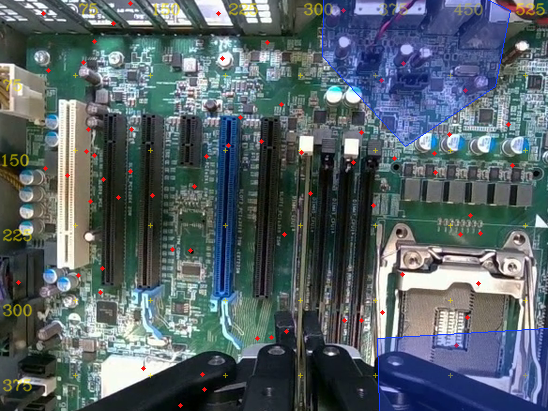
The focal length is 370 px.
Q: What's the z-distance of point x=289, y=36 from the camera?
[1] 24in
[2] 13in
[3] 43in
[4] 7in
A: 4
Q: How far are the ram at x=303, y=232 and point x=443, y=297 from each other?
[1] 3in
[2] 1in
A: 1
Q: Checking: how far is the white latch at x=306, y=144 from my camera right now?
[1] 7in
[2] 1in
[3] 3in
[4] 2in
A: 1
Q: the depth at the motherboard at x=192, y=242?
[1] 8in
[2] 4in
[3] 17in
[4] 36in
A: 1
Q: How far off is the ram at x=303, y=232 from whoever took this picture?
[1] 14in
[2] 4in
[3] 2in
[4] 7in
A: 4
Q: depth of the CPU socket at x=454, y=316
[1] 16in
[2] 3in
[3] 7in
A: 3
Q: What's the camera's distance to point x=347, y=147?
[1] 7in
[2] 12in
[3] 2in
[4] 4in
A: 1
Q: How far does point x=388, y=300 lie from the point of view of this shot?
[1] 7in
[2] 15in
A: 1
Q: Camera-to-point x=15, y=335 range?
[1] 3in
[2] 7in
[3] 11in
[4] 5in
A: 2
